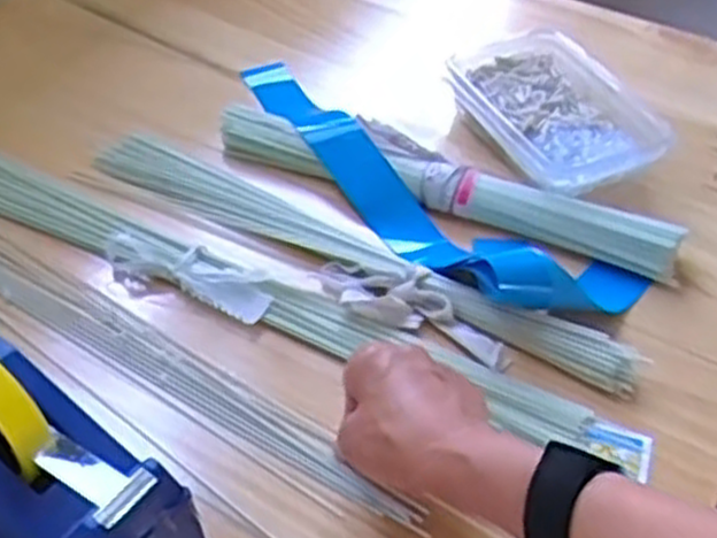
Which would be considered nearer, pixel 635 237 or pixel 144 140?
pixel 635 237

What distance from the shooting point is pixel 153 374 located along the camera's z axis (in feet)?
1.905

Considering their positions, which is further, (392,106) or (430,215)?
(392,106)

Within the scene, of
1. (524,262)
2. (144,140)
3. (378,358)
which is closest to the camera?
(378,358)

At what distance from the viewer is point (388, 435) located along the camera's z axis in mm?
450

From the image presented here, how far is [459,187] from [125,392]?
0.280 metres

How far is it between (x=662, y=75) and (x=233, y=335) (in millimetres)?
479

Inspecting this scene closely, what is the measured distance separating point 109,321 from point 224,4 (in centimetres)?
41.4

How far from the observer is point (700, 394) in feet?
1.900

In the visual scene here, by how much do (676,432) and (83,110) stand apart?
0.542 m

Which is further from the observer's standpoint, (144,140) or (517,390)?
(144,140)

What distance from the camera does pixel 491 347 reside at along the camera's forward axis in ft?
1.959

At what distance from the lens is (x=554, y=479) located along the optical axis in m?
0.385

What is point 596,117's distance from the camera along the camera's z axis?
74.3 centimetres

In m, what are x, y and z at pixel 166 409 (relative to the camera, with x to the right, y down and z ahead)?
(-0.119, 0.087, 0.562)

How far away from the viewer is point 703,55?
0.860 m

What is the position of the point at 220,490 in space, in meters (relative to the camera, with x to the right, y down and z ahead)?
(-0.080, 0.128, 0.525)

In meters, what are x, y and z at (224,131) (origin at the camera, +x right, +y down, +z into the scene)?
(-0.108, -0.111, 0.735)

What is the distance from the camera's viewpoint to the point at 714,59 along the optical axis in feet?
2.804

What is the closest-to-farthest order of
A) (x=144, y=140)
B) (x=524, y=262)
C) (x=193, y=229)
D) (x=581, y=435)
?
(x=581, y=435) < (x=524, y=262) < (x=193, y=229) < (x=144, y=140)

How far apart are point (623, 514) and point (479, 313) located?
25.5cm

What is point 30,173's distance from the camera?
2.335 feet

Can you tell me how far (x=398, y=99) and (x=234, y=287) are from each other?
28.7 cm
